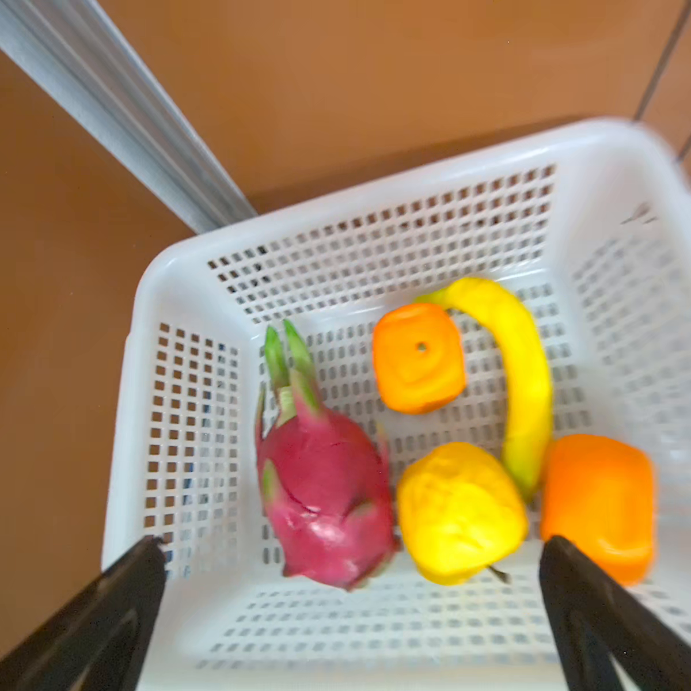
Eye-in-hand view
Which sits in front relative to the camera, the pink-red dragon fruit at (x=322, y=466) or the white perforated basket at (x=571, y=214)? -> The pink-red dragon fruit, it seems.
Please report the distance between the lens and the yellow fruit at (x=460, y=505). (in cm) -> About 20.9 centimetres from the camera.
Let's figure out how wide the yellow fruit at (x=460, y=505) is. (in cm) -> About 6.8 centimetres.
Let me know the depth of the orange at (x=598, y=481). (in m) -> 0.198 metres, roughly.
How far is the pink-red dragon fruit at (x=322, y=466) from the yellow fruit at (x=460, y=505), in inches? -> The distance is about 3.1 inches.
